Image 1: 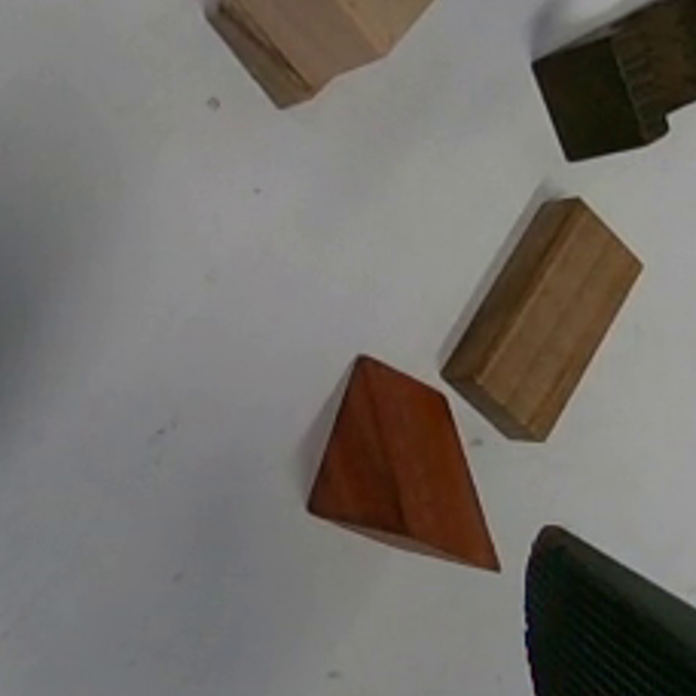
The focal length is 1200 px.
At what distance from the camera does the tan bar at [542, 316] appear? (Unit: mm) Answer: Around 307 mm
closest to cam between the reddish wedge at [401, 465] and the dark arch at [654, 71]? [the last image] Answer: The reddish wedge
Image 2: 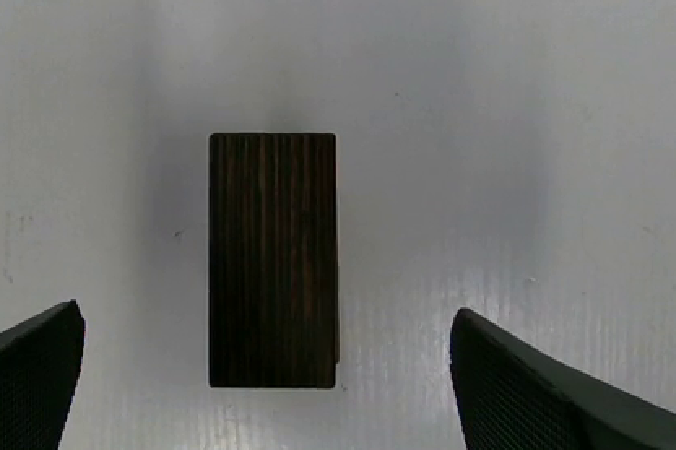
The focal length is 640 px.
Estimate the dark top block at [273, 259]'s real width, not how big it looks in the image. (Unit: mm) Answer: Around 30 mm
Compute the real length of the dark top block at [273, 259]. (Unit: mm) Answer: Around 59 mm
